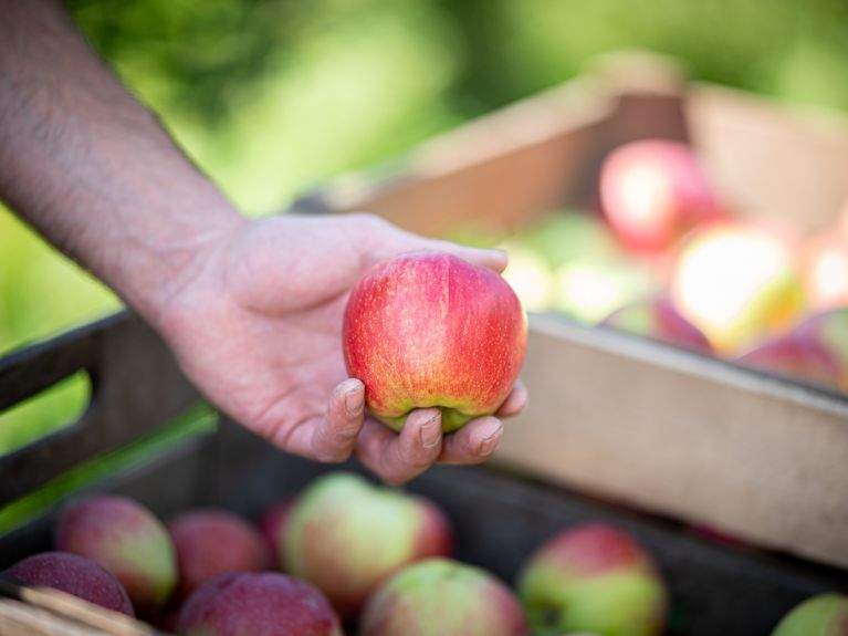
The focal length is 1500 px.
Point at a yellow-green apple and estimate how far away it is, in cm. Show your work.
Pixel: (433, 337)
Endpoints: (343, 324), (524, 351)
Span in the image = √((524 - 343)² + (351 - 324)²) = 183 px
Physical span ≈ 7.0 cm
Depth = focal length · physical span / span in the image = 1500 · 7.0 / 183 = 57.4 cm
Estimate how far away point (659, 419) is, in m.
0.69
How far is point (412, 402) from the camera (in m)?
0.58
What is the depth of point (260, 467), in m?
0.80
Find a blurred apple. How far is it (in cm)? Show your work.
Pixel: (359, 537)
Endpoints: (286, 545), (448, 523)
Span in the image = √((448 - 286)² + (545 - 523)²) = 163 px
Physical span ≈ 7.6 cm
Depth = focal length · physical span / span in the image = 1500 · 7.6 / 163 = 69.9 cm
